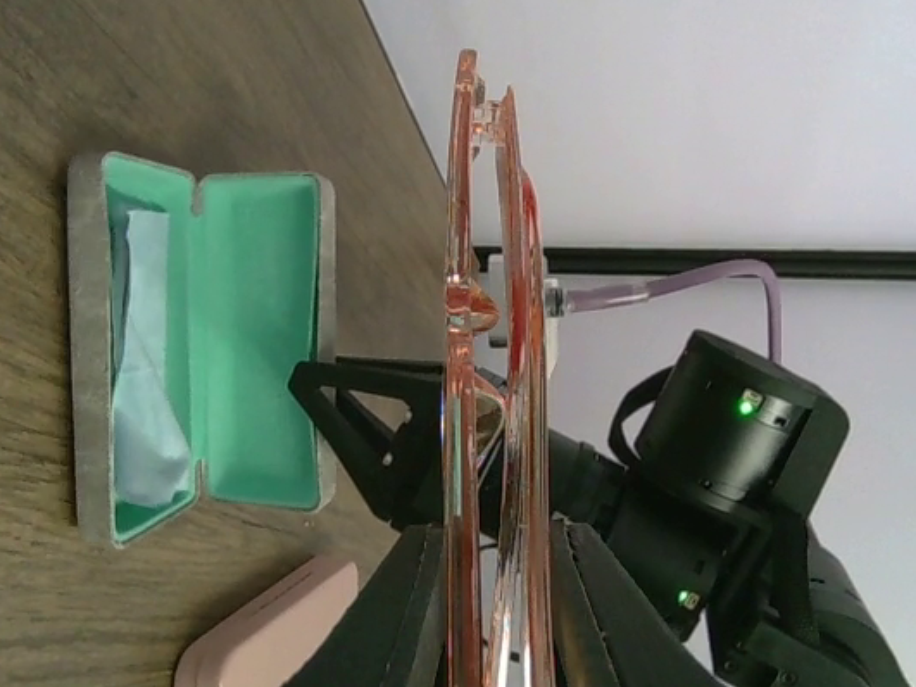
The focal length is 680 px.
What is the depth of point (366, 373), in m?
0.296
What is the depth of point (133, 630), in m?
0.315
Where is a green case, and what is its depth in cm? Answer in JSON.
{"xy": [252, 233], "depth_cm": 31.0}
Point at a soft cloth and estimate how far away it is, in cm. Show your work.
Pixel: (152, 461)
Opposite edges: (145, 211), (153, 506)
Size in the image = sqrt((153 - 145)^2 + (506 - 211)^2) = 295 px
Real size: about 13.0 cm
Depth = focal length * real size / size in the image = 680 * 13.0 / 295 = 30.0 cm
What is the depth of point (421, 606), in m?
0.068
